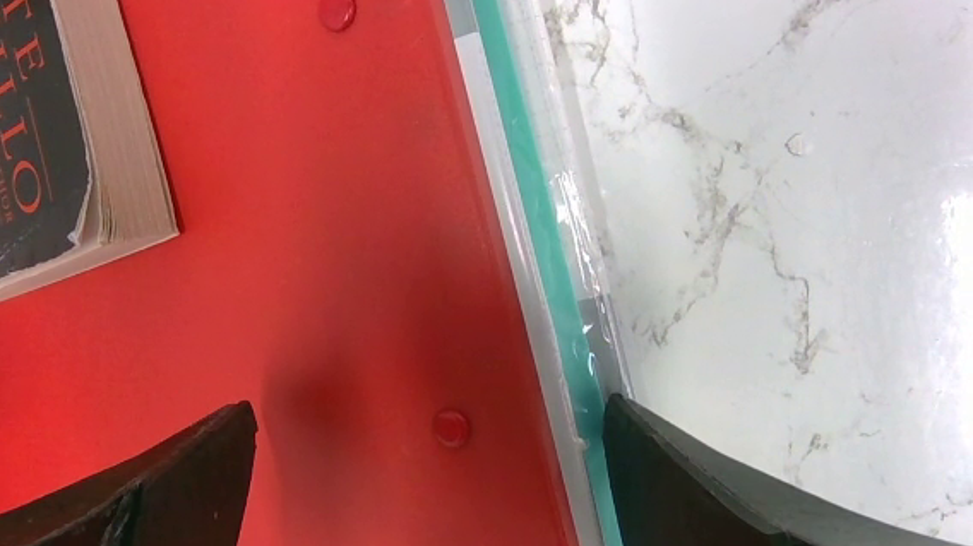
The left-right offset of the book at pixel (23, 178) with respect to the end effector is 9.6 centimetres left.
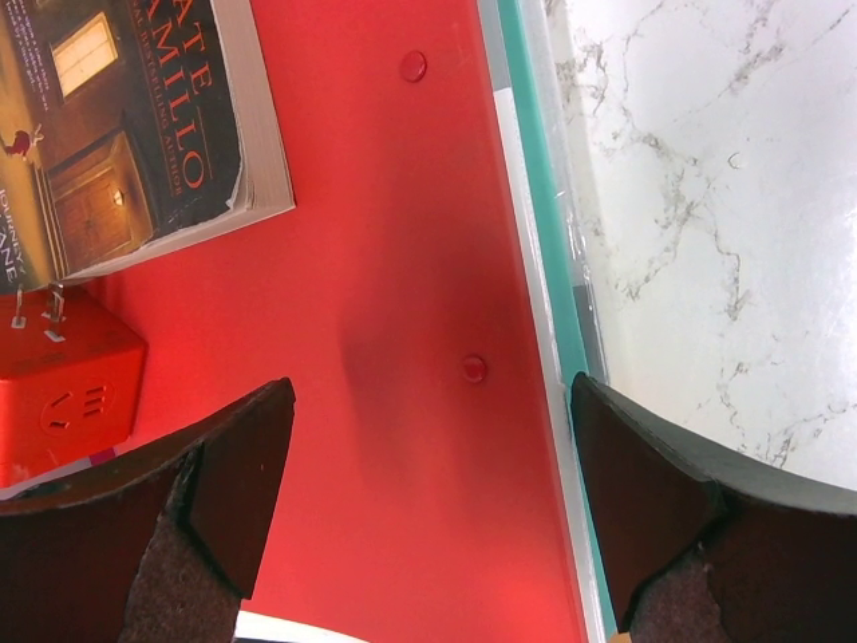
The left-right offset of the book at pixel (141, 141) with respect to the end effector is 10.5 centimetres left.
